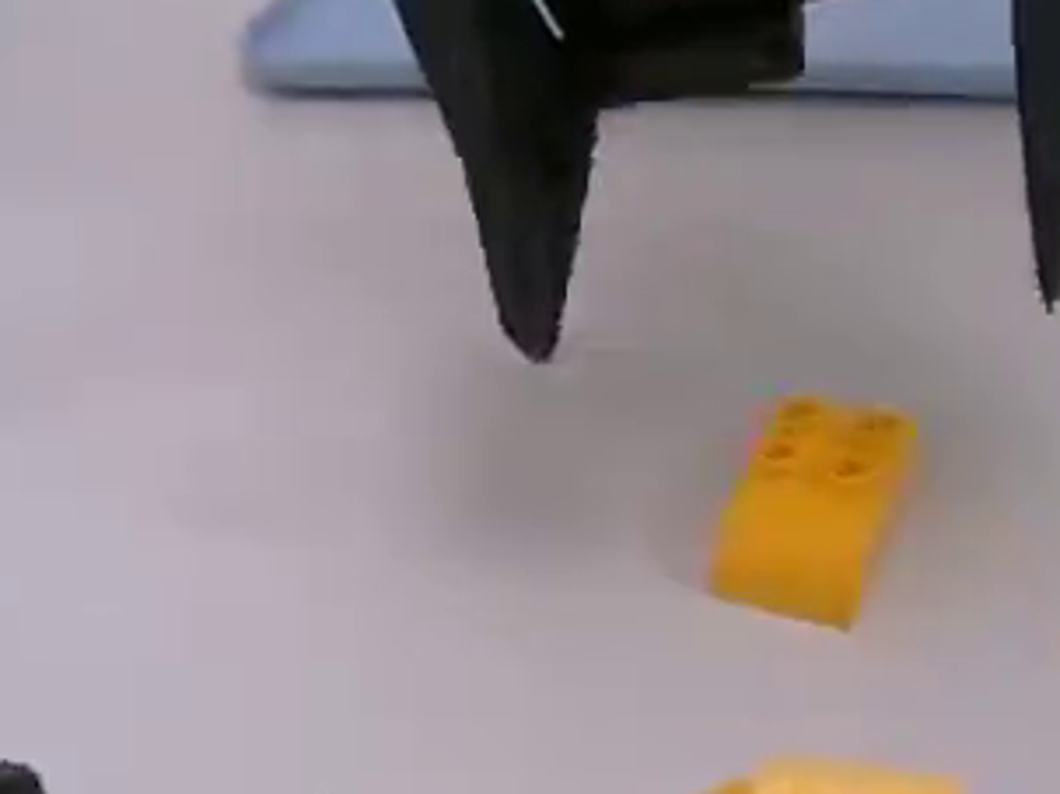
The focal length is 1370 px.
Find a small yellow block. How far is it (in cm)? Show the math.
Position in the image: (806, 508)
Opposite edges: (738, 479), (886, 533)
Span in pixels = √((886 − 738)² + (533 − 479)²) = 158 px
Actual span ≈ 3.4 cm
Distance from the camera = focal length × actual span / span in pixels = 1370 × 3.4 / 158 = 29.5 cm
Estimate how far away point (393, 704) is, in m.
0.272
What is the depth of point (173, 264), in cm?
41.9
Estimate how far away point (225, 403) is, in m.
0.358
